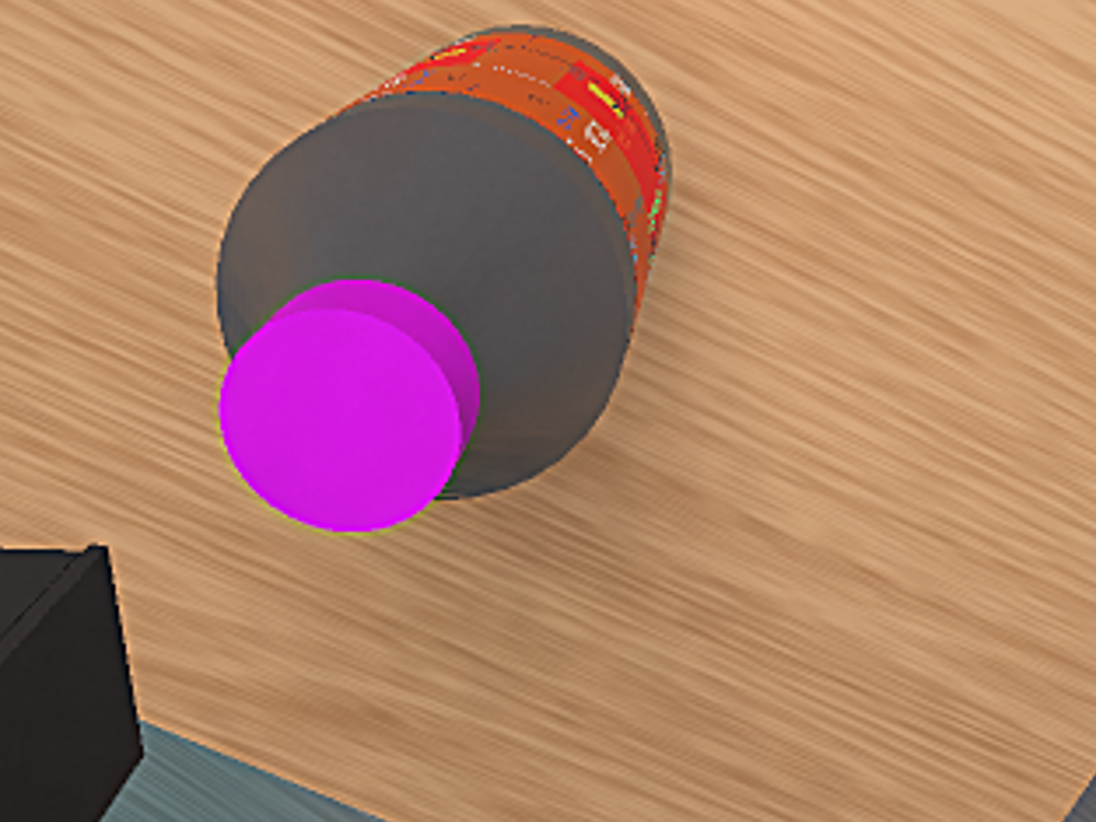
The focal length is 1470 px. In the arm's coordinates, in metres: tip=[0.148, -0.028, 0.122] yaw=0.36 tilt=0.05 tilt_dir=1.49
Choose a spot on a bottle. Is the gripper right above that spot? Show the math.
Bottle: at (439, 281)
Spot straight below the gripper: (713, 176)
Error right in the image ≈ -0.031 m
Error up in the image ≈ 0.014 m (measured in the arm's xy plane; from this camera angle, the point appears below the landing spot)
Image right, in the arm's axes = (cos(yaw), sin(yaw)) = (cos(0.36), sin(0.36)) = (0.936, 0.352)
Image up, in the arm's axes = (-sin(yaw), cos(yaw)) = (-0.352, 0.936)
Move = error right · image right + error up · image up = -0.031 · (0.936, 0.352) + 0.014 · (-0.352, 0.936) = (-0.034, 0.002) m
Target = tip + move = (0.148, -0.028) + (-0.034, 0.002) = (0.114, -0.026) m
Distance to move = √((-0.034)² + 0.002²) = 0.034 m
Lined up (within 0.02 m)? 0.034 ≥ 0.02, so no
